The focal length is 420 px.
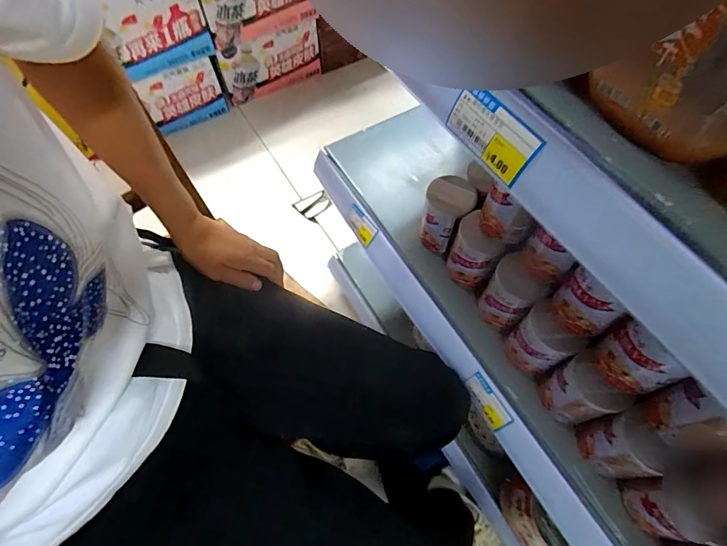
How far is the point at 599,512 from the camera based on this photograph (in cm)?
46.4

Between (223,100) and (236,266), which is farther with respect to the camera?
(223,100)

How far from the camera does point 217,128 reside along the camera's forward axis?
1.486 metres

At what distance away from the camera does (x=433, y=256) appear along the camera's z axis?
0.612m

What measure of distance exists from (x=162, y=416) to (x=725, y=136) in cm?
45.9

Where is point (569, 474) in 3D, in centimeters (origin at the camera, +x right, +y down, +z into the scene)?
(24.0, 23.4, 48.4)

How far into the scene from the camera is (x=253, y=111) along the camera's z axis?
1.478 metres

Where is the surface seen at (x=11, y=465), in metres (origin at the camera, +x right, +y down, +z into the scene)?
(-0.180, 0.098, 0.212)

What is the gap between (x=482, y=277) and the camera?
548 millimetres

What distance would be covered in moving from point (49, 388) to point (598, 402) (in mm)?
460

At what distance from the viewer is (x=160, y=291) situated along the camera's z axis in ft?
1.381

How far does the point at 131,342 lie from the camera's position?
0.350 metres

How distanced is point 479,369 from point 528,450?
0.109 metres

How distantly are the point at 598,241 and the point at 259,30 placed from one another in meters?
1.384

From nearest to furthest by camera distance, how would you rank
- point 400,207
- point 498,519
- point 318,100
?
point 400,207, point 498,519, point 318,100

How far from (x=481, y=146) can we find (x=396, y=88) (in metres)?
1.336

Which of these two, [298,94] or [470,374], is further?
[298,94]

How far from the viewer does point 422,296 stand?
0.587 metres

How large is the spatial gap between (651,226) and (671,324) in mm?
54

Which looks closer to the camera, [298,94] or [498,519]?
[498,519]

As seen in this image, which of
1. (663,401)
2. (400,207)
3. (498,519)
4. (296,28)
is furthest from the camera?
(296,28)

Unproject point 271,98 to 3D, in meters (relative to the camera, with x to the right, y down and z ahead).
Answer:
(-0.335, -0.629, 1.503)

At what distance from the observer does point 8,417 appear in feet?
0.677
